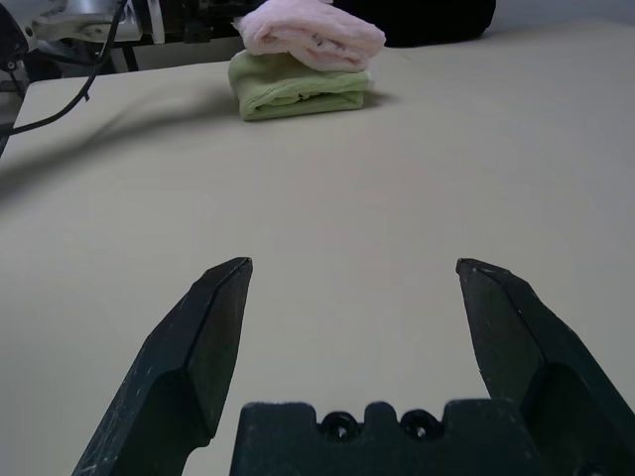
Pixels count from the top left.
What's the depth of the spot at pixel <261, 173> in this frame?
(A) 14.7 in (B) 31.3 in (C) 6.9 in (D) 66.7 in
A
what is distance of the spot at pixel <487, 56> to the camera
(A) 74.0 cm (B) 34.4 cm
A
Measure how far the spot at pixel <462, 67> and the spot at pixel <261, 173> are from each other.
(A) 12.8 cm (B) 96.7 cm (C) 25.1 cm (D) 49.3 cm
D
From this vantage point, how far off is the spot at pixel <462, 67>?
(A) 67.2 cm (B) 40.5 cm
A
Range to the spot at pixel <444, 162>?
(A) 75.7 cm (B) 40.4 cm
B
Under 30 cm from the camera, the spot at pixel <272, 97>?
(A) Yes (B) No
B
